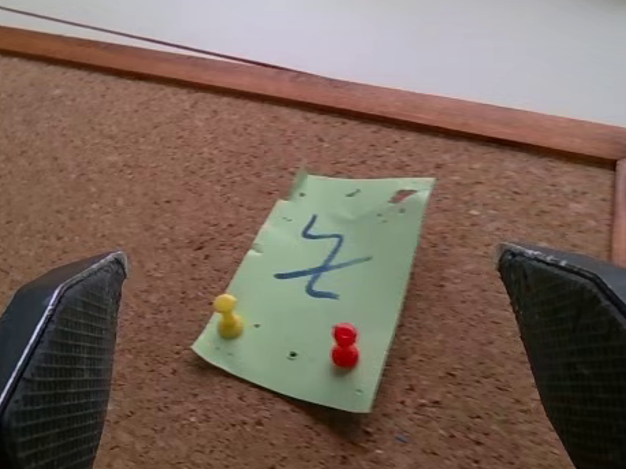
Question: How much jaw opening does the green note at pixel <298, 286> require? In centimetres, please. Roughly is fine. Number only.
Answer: 5

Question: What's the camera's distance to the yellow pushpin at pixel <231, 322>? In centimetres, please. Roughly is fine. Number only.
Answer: 15

